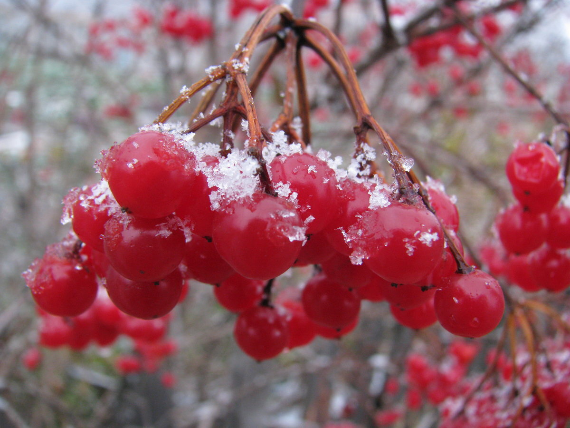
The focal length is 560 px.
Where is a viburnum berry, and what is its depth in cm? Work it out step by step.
Location: (398, 241)
Endpoints: (349, 233), (442, 249)
Span in pixels = sqrt((442 - 349)^2 + (249 - 233)^2) = 94 px
Actual span ≈ 1.0 cm
Distance from the camera = focal length * actual span / span in pixels = 560 * 1.0 / 94 = 6.0 cm
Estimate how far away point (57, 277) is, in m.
0.07
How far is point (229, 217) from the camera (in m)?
0.06
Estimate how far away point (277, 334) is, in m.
0.08
